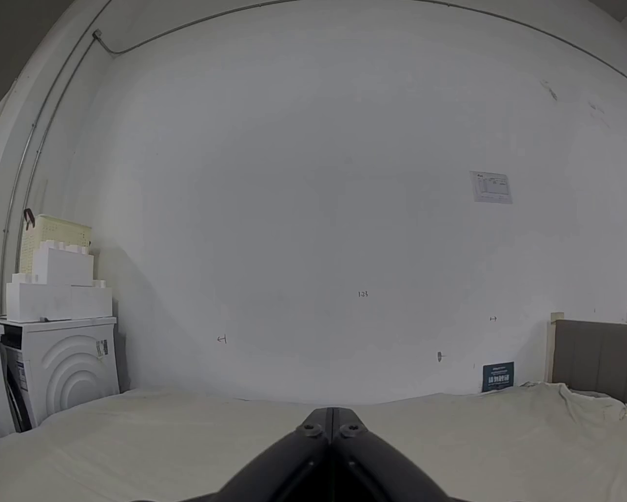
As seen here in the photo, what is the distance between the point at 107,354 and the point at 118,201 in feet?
2.95

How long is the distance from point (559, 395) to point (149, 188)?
2210 mm

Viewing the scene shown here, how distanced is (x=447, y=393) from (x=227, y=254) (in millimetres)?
1179

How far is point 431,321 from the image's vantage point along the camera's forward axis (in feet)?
3.55

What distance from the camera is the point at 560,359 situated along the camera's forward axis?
818 millimetres

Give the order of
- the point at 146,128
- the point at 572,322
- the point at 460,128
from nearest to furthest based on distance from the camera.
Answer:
the point at 572,322 → the point at 460,128 → the point at 146,128

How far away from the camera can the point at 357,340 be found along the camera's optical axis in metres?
1.11

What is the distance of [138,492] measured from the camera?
0.35 metres

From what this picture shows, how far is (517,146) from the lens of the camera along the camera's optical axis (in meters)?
1.18

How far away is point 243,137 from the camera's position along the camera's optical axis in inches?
53.49

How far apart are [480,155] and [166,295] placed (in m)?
1.73

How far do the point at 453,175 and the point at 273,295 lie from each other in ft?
3.31

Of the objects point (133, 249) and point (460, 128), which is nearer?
point (460, 128)

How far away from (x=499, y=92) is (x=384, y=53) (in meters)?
0.71

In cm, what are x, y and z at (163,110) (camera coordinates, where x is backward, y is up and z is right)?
(-149.9, 93.8, -96.6)

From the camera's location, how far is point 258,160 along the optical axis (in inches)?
51.98

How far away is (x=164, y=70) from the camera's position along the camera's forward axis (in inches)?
62.48

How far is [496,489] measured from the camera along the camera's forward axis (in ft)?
1.10

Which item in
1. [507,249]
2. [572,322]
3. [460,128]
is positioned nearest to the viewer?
[572,322]

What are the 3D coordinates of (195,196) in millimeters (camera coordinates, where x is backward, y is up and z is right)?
(-1334, 292, -604)

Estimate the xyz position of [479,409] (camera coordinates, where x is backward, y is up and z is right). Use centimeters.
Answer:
(-76.5, -56.0, 60.4)

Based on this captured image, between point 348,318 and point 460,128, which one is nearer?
point 348,318

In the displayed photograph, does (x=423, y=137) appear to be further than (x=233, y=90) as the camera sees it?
No
